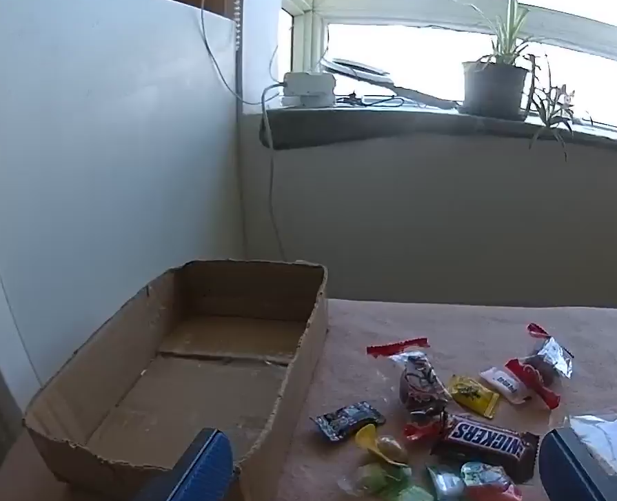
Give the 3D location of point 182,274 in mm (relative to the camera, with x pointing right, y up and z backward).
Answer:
(-134, -22, -437)

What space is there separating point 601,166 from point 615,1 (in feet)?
3.67

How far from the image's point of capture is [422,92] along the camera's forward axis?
3.686ft

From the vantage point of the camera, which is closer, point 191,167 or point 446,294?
point 191,167

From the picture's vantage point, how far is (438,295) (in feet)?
2.85

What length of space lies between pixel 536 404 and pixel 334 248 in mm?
613

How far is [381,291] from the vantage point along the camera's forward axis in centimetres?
88.8

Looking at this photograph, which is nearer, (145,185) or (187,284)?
(187,284)

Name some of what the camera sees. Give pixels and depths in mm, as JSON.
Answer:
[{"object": "empty cardboard box", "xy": [69, 451], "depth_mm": 199}, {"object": "snacks", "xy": [449, 431], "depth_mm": 248}]

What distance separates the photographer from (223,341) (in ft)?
1.30

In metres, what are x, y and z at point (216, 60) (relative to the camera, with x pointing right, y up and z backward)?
(-0.175, 0.341, -0.700)

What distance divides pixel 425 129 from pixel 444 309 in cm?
45.0

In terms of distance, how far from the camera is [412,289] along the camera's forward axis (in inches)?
34.46

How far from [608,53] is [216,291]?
5.435 ft

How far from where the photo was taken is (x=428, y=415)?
27.6 centimetres

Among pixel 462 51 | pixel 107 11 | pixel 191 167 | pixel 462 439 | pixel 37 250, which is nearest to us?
pixel 462 439

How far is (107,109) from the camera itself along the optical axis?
430mm

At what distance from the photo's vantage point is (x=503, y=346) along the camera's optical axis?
36.9cm
